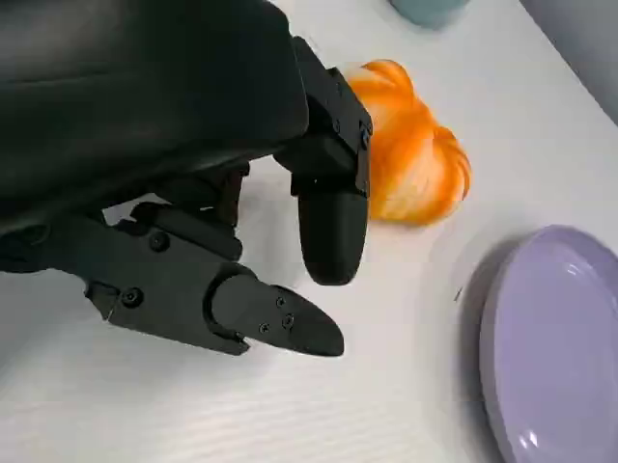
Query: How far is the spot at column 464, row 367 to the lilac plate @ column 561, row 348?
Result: 9.2 cm
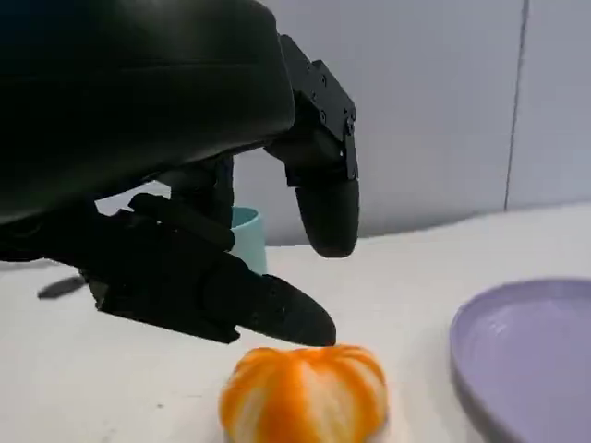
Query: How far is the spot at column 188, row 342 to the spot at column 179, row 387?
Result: 5.3 cm
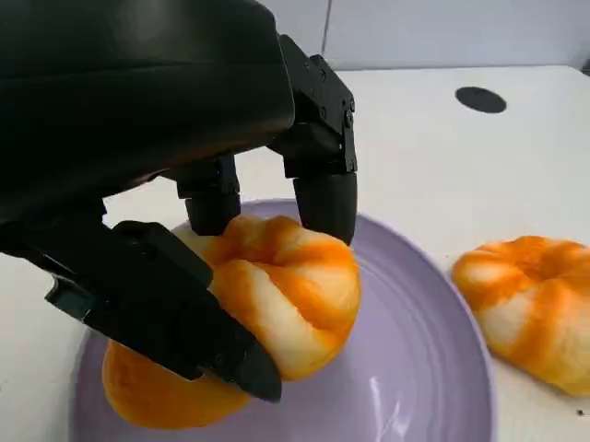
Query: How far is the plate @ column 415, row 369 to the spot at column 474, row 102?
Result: 31.8 cm
